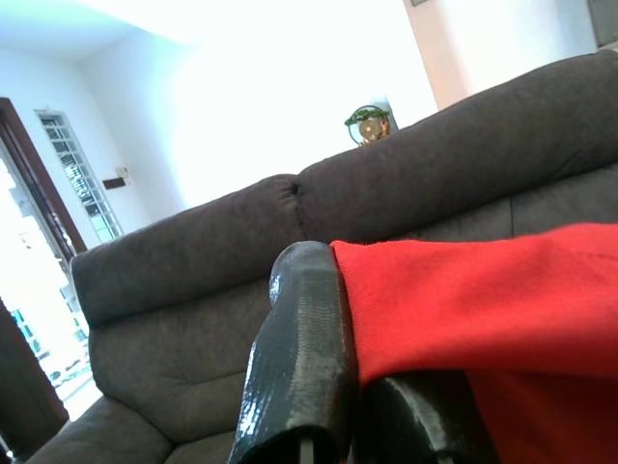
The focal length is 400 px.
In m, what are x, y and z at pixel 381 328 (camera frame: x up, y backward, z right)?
(-0.015, -0.060, 0.011)

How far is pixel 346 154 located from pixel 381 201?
14.1cm

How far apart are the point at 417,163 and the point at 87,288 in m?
0.866

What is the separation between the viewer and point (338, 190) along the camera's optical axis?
32.50 inches

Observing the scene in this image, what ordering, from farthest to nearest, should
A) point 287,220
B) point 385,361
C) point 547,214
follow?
point 287,220, point 547,214, point 385,361

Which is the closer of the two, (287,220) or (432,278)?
(432,278)

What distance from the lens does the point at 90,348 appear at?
1021mm

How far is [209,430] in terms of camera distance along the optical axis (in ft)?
2.885

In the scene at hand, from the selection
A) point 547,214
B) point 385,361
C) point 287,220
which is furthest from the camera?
point 287,220

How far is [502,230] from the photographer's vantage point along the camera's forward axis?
744 millimetres

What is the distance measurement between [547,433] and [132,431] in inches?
40.19

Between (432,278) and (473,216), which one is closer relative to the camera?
(432,278)

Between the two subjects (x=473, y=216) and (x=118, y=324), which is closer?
(x=473, y=216)

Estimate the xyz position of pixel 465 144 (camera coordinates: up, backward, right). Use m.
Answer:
(0.168, -0.741, 0.294)

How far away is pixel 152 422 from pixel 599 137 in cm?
111.2

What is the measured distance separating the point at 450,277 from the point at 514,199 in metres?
0.782

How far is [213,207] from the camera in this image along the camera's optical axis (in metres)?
0.922

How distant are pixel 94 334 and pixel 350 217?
747 millimetres

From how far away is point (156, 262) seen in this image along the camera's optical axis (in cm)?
92.9

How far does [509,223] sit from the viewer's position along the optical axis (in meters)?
0.744

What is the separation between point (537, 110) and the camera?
2.321 ft

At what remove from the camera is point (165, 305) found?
0.957 metres

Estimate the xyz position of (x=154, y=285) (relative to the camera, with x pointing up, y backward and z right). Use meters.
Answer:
(-0.127, -0.937, -0.379)
